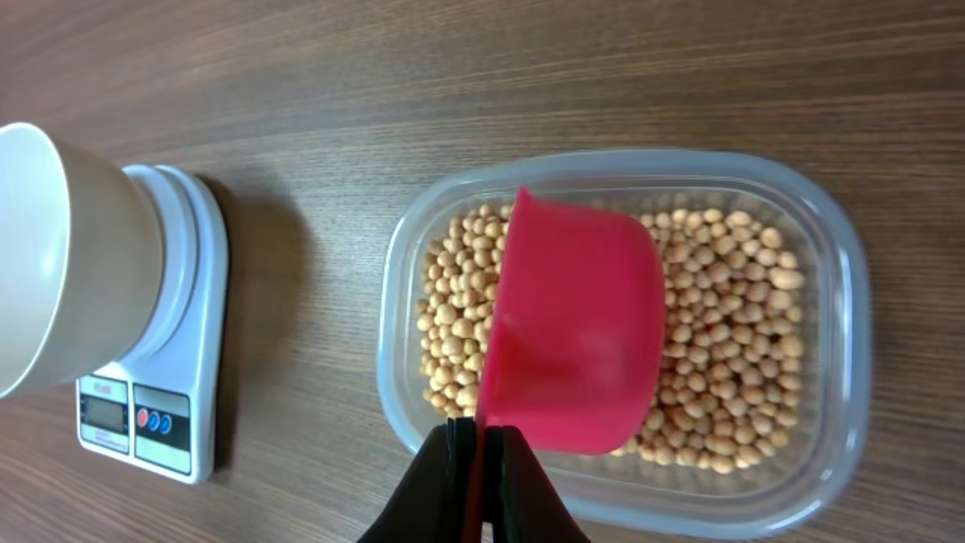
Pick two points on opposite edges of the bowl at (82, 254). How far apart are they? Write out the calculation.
Actual size ≈ 13.4 cm
Opposite edges: (82, 150), (82, 374)
Apparent size = 374 - 150 = 224 px
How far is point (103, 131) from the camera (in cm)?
44.6
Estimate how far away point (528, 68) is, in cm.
26.2
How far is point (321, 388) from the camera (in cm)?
30.4
